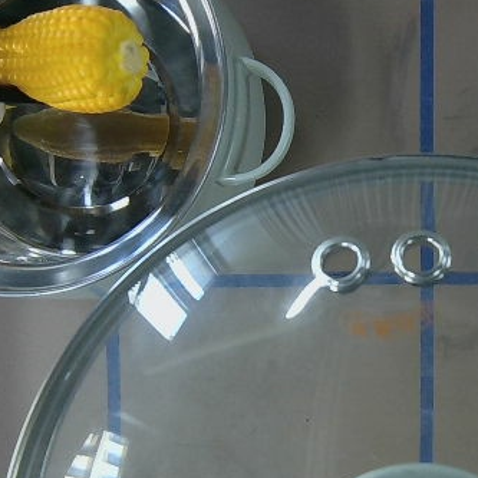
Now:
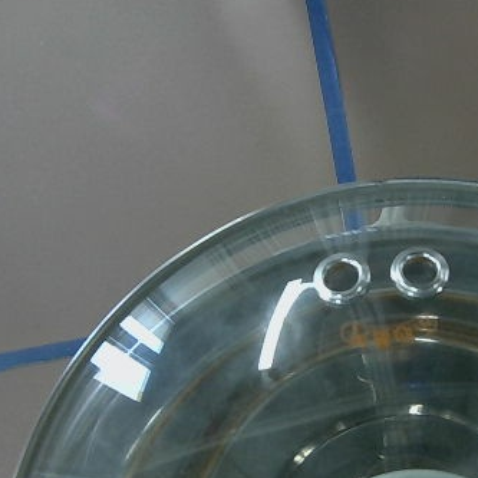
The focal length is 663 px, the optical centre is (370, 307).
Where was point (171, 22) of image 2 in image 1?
out of view
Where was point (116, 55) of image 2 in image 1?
out of view
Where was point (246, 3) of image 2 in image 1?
out of view
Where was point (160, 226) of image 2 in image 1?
out of view
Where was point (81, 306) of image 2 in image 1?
out of view
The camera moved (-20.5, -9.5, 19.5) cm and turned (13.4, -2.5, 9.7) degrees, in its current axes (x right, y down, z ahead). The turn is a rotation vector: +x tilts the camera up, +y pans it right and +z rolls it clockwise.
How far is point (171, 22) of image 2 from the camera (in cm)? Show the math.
Same point in image 1: out of view, so can't triangulate
Depth by eye ≈ 37.4 cm
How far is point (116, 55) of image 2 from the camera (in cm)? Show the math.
Same point in image 1: out of view, so can't triangulate
Depth by eye ≈ 37.3 cm
